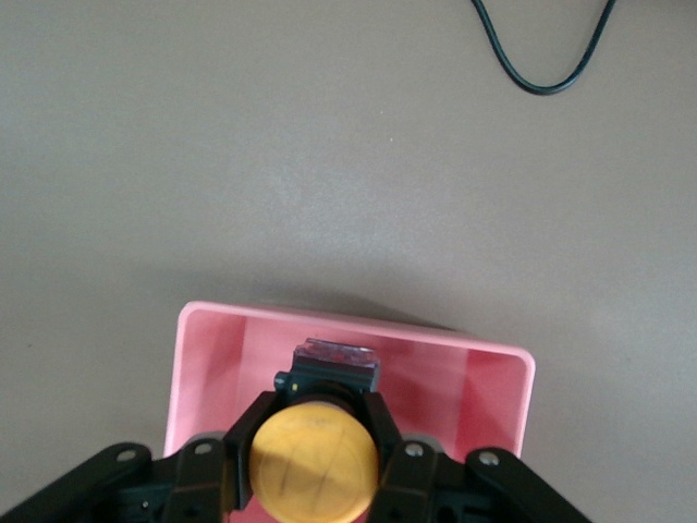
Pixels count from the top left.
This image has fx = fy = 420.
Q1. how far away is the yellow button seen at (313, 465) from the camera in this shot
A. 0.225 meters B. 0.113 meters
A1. B.

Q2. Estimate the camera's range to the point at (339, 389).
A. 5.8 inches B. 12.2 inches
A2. A.

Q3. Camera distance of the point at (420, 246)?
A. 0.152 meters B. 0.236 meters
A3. B.

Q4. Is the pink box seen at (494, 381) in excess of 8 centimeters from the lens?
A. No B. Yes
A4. B.

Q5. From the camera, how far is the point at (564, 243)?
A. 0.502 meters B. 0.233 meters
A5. B.

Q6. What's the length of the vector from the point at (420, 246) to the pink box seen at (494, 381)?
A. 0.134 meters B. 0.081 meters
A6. B.

